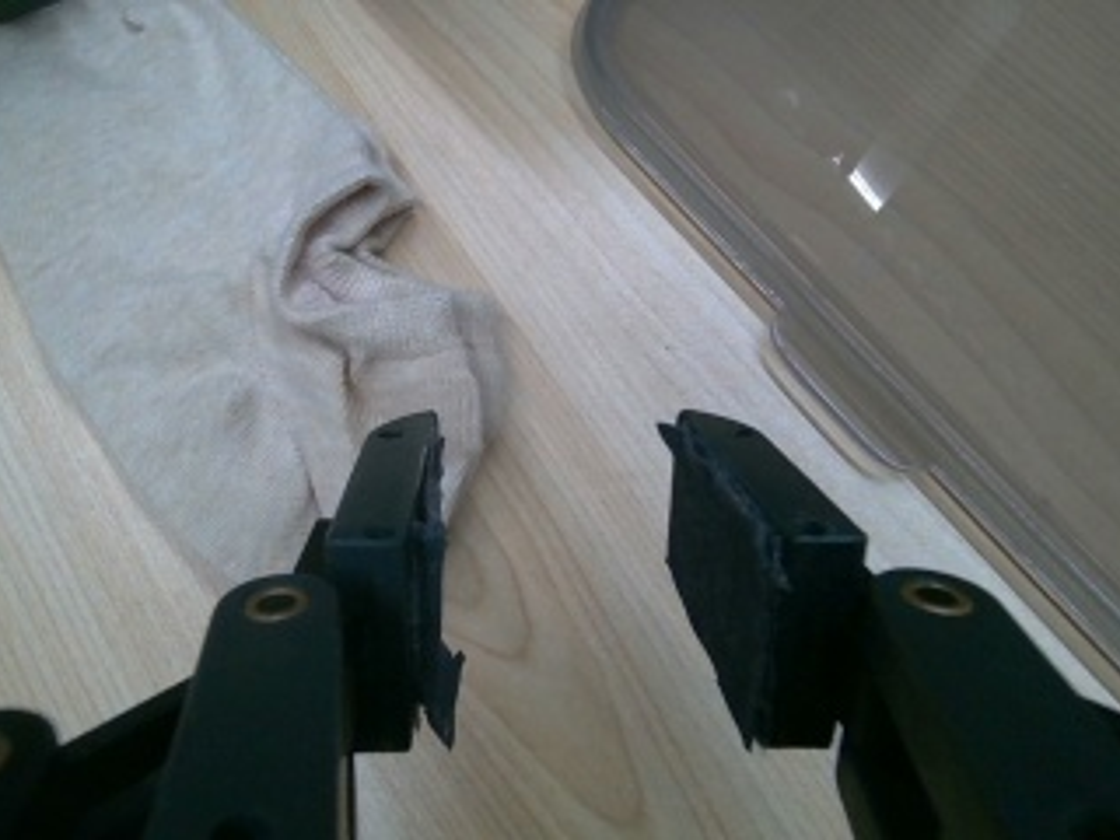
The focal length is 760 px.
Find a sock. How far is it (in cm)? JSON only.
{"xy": [204, 264], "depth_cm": 17.8}
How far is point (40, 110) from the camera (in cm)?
19.4
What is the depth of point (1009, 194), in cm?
17.8
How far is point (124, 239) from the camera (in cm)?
18.1
